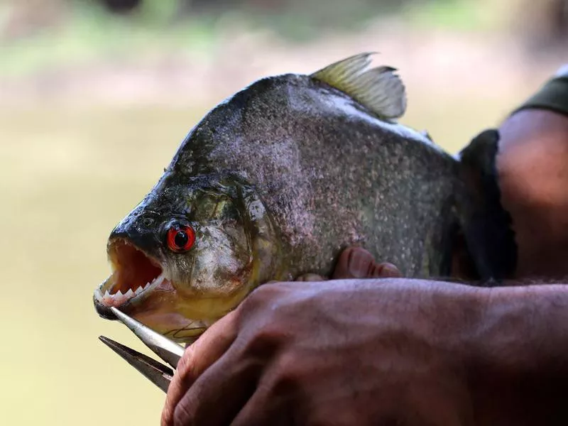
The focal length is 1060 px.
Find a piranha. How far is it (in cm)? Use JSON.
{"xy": [298, 198], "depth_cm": 58.0}
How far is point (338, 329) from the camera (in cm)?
46.1
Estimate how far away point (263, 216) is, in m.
0.567
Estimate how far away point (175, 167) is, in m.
0.563
